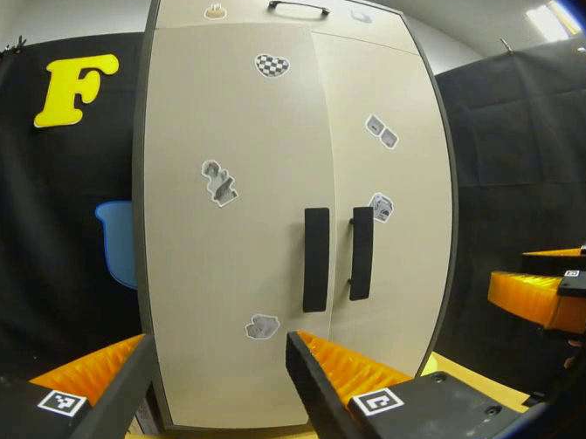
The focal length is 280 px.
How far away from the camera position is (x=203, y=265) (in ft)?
1.04

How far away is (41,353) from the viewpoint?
21.31 inches

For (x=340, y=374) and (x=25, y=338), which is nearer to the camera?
(x=340, y=374)

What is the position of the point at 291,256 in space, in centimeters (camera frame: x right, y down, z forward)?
(-0.1, 5.0, 33.8)

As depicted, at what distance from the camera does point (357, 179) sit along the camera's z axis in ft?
1.21

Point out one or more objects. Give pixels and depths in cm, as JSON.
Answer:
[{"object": "pale cabinet", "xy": [230, 255], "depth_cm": 32.2}]

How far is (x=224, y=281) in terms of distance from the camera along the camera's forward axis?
322 mm

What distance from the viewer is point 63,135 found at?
598 millimetres

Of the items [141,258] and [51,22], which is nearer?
[141,258]

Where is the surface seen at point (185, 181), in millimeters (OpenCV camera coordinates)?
(-126, -51, 310)

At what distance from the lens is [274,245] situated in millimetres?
334

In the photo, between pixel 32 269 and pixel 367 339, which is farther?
pixel 32 269

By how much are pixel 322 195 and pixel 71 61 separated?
3.246 feet

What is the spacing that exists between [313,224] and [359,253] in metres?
0.07

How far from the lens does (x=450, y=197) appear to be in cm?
42.2

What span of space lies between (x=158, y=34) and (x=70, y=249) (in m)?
0.71

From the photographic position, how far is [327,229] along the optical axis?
1.056ft

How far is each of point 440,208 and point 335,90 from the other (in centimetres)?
26.2
